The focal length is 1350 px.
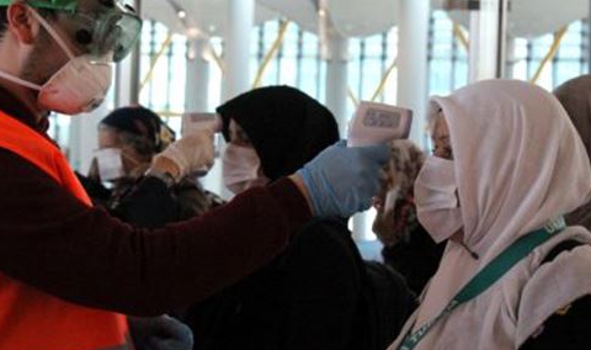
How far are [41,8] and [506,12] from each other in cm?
500

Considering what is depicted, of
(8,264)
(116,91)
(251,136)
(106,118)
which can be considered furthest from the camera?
(116,91)

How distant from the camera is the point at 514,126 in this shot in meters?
2.51

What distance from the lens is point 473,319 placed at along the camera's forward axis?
2.43 meters

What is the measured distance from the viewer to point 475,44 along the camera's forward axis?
687 cm

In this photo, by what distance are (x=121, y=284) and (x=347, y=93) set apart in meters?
5.06

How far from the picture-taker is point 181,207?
172 inches

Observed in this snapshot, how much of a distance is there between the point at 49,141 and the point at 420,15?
497 centimetres

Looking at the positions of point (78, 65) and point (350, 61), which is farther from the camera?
point (350, 61)

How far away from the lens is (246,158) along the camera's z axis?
3.46 meters

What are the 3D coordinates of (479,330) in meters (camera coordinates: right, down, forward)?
(0.33, 0.28, 2.41)

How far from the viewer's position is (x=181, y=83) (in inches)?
275

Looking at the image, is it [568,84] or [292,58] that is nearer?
[568,84]

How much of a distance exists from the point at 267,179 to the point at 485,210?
101cm

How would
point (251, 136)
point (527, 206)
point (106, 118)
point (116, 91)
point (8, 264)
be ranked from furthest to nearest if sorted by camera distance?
1. point (116, 91)
2. point (106, 118)
3. point (251, 136)
4. point (527, 206)
5. point (8, 264)

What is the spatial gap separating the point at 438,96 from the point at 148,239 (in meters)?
0.82

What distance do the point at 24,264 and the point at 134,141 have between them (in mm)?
3318

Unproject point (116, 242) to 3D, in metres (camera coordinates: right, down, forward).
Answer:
(-0.26, 0.10, 1.99)

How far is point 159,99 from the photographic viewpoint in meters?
6.87

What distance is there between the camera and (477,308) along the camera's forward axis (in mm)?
2435

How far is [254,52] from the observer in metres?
7.12

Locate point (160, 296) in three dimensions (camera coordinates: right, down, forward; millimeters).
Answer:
(-201, 180, 2017)
